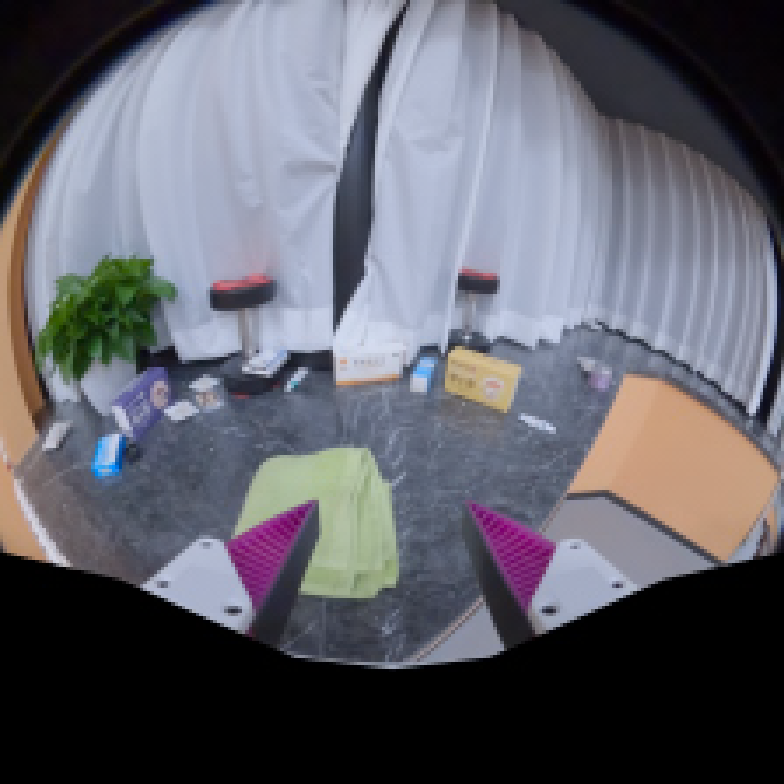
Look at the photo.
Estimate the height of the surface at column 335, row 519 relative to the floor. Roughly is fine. 64 millimeters
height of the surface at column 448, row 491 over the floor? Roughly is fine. 0 millimeters
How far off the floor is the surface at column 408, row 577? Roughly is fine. 0 millimeters
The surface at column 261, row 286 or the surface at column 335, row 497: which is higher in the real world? the surface at column 261, row 286
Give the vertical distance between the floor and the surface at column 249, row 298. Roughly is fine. 231 millimeters
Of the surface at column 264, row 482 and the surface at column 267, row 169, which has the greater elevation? the surface at column 267, row 169
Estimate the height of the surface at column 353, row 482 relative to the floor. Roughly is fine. 80 millimeters
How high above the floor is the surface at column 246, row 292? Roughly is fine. 246 millimeters
